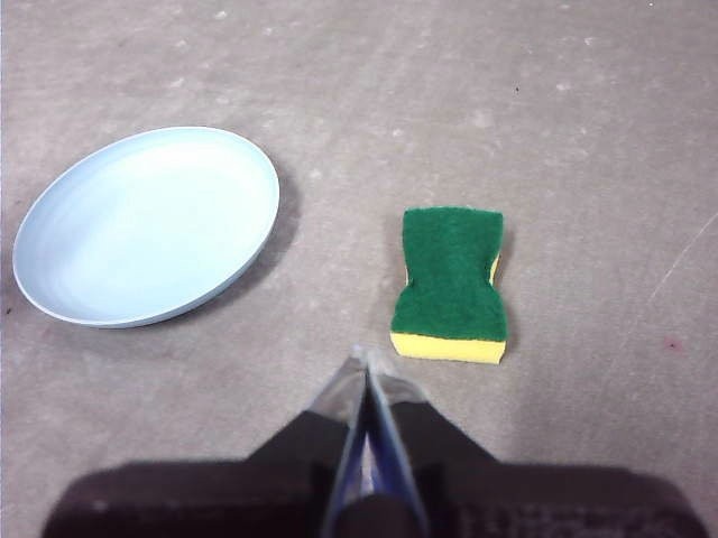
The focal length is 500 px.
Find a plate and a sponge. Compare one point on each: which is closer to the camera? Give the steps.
Plate: at (160, 218), depth ~ 40.9 cm
Sponge: at (450, 316), depth ~ 29.7 cm
Compare the depths: 29.7 < 40.9
Closer: sponge
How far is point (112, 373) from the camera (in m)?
0.33
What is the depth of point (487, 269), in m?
0.32
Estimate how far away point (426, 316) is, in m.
0.30
